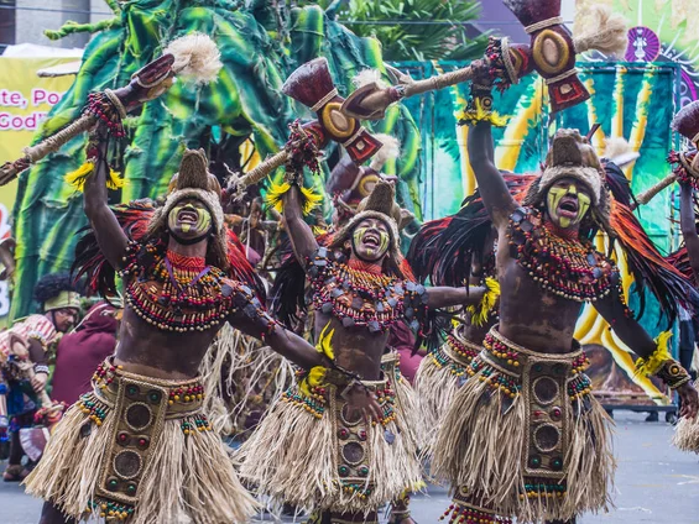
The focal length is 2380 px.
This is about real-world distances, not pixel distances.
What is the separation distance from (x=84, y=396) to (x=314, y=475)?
155 centimetres

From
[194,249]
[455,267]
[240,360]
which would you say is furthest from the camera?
[240,360]

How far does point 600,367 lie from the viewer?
2725 cm

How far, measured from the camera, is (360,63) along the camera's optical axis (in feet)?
78.6

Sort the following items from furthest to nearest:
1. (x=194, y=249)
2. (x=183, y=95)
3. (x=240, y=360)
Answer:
(x=183, y=95) > (x=240, y=360) > (x=194, y=249)

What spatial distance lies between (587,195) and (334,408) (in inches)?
69.9

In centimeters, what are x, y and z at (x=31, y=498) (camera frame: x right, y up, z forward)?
(-220, -164, 1648)

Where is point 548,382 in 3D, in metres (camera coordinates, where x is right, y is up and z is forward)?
(0.92, -0.56, 11.03)

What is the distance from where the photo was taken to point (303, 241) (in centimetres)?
1216

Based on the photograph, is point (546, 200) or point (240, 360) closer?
point (546, 200)

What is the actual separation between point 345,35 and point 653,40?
17299mm

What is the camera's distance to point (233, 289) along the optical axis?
10414 mm

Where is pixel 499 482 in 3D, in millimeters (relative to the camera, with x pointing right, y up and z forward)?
(680, -1003, 10820)

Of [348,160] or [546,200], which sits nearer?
[546,200]

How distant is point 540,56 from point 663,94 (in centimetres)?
1653

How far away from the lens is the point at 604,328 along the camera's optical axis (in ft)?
89.0

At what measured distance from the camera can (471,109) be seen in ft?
36.3

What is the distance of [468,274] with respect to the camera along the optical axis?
12.8m

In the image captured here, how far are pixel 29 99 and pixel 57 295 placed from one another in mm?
6621

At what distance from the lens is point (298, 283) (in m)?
13.4

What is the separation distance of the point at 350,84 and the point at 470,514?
1242cm

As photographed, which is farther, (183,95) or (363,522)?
(183,95)

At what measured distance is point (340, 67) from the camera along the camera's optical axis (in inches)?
944
